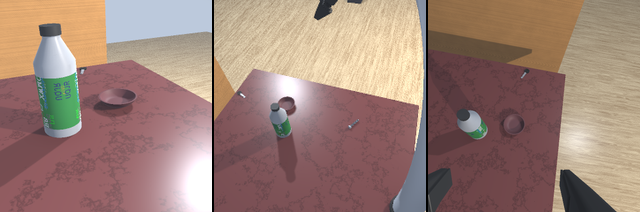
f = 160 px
[INFO] pixel (593, 65) observed depth: 75 inches.
[INFO] closer one (the bottle at pixel (471, 123), the bowl at pixel (514, 124)): The bottle.
[INFO] nearer of the key at pixel (525, 72) and pixel (618, 132): The key at pixel (525, 72).
[INFO] pixel (627, 137) minus pixel (530, 104) depth: 38 inches.
[INFO] lens-to-pixel (619, 162) distance: 58 inches.
[INFO] pixel (623, 140) z-depth: 61 inches.
[INFO] pixel (464, 188) z distance from camera: 19 inches.
